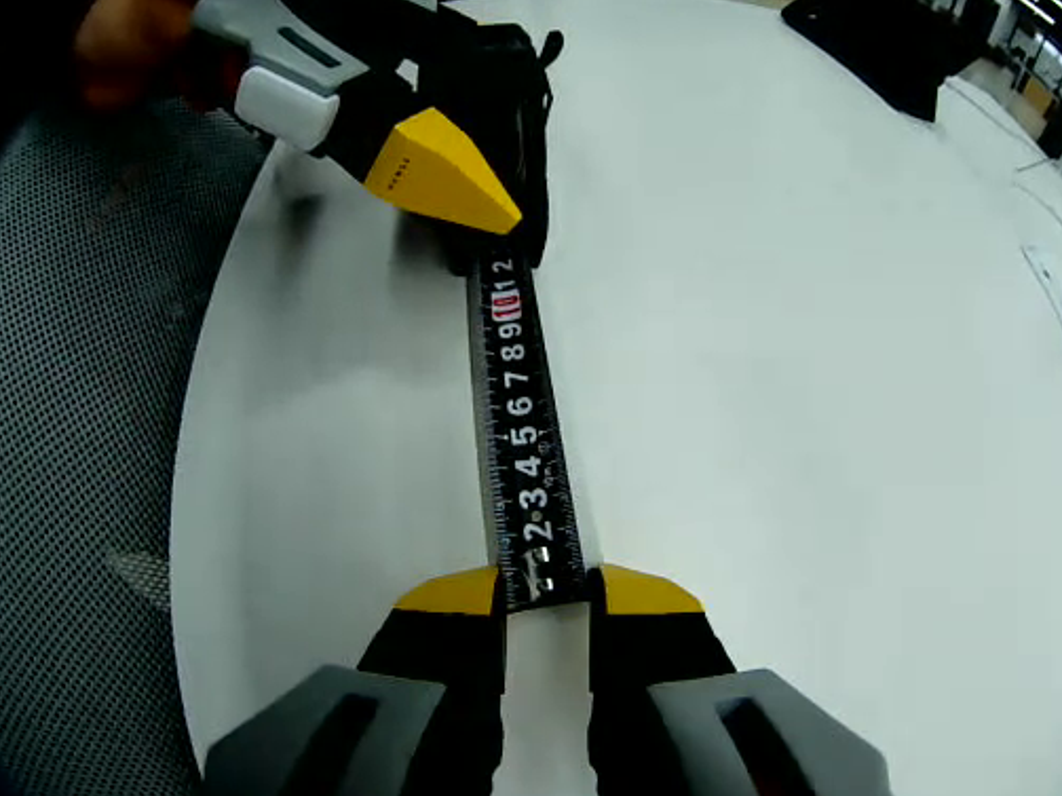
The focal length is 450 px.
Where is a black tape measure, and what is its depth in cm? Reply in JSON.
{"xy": [528, 497], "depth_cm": 11.4}
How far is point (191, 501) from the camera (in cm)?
13.4
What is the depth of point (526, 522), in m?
0.110
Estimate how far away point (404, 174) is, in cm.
13.0
